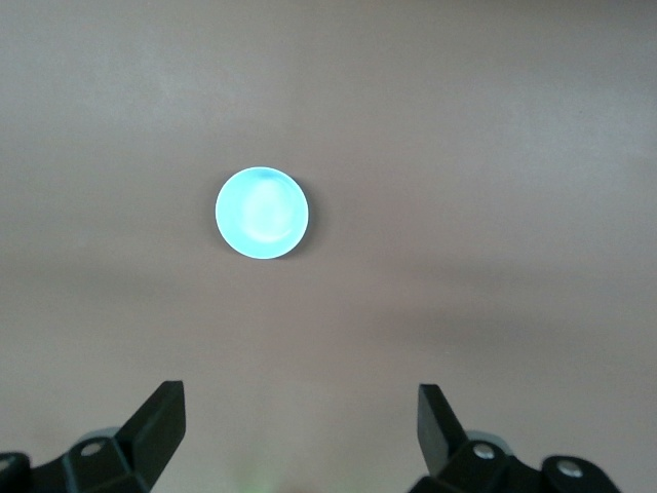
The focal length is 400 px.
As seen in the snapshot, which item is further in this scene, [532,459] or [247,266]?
[532,459]

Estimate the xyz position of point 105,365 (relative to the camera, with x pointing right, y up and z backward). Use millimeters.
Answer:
(-346, -179, -603)

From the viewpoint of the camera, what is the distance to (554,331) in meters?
0.597

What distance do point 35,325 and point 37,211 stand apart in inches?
6.84

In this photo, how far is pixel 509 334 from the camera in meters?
0.598

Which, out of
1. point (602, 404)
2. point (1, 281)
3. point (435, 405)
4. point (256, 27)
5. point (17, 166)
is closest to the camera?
point (435, 405)

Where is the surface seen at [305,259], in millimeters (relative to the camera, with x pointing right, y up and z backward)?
(-37, -16, -570)

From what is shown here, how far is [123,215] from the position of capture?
55.4 centimetres

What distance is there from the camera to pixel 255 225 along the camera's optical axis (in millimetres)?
556

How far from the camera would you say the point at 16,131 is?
52.8cm

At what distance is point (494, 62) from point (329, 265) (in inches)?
13.72

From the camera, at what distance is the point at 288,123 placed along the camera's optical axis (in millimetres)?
529

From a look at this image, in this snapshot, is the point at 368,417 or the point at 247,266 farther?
the point at 368,417

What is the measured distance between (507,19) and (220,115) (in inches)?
15.41

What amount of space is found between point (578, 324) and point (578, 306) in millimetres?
28

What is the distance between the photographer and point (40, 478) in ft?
0.332

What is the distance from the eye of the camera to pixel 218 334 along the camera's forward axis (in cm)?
59.4
